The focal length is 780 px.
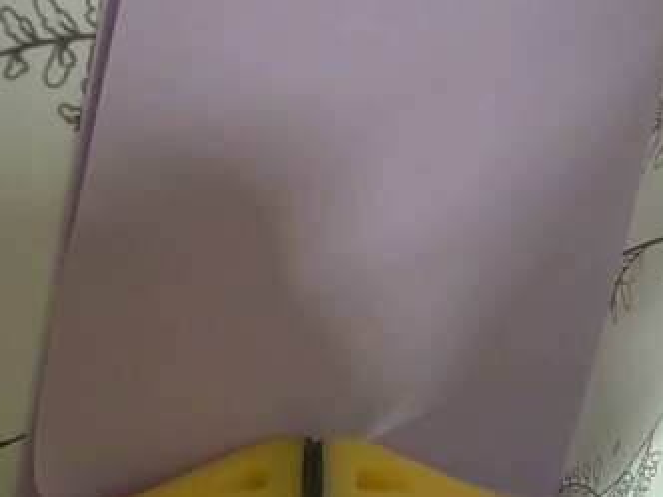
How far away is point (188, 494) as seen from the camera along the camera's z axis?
77mm

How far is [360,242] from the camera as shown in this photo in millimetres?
94

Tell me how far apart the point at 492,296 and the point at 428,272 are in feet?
0.05

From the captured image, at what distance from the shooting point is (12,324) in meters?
0.07

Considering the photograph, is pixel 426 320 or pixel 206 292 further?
pixel 426 320

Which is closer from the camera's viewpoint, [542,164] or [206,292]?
[206,292]

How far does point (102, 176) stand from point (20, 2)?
0.02 meters

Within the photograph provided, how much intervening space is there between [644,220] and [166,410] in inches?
3.88

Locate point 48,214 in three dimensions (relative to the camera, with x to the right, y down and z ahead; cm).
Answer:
(-2.5, -0.3, 6.8)

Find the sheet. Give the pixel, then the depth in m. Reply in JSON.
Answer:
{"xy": [386, 70], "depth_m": 0.090}

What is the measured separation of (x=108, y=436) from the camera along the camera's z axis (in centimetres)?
7.7

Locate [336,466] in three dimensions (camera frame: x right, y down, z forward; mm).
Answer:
(0, 23, 83)

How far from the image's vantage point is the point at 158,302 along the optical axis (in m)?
0.08

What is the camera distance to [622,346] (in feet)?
0.49

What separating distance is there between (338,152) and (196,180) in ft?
0.06

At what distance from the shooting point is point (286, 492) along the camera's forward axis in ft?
0.25

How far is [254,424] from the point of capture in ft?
0.29

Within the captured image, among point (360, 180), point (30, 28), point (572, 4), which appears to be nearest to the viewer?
point (30, 28)
